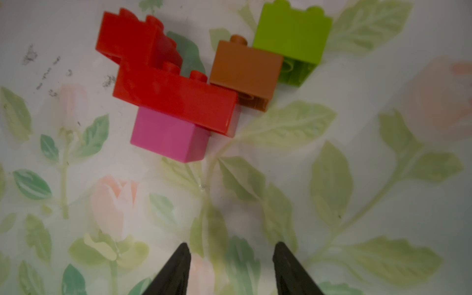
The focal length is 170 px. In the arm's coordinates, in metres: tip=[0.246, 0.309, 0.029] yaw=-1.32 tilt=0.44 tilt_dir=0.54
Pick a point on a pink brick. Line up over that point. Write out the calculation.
Pink brick: at (164, 134)
Going straight down, the gripper lands at: (236, 231)
Offset right in the image ≈ -0.035 m
Offset up in the image ≈ 0.060 m
Image right, in the arm's axes = (cos(yaw), sin(yaw)) = (cos(-1.32), sin(-1.32)) = (0.248, -0.969)
Image up, in the arm's axes = (-sin(yaw), cos(yaw)) = (0.969, 0.248)
Move = offset right × image right + offset up × image up = -0.035 × (0.248, -0.969) + 0.060 × (0.969, 0.248) = (0.049, 0.049) m
Goal = tip + move = (0.246, 0.309) + (0.049, 0.049) = (0.295, 0.358) m
Distance to move = √(0.049² + 0.049²) = 0.069 m
Lined up before the move (within 0.02 m)? 0.069 ≥ 0.02, so no
